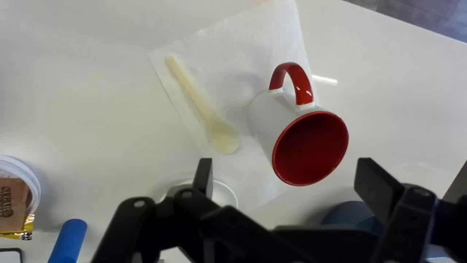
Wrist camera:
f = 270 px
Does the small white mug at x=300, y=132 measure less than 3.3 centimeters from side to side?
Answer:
nope
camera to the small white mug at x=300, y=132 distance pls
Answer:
approximately 13.4 inches
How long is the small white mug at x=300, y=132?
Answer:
approximately 5.0 inches
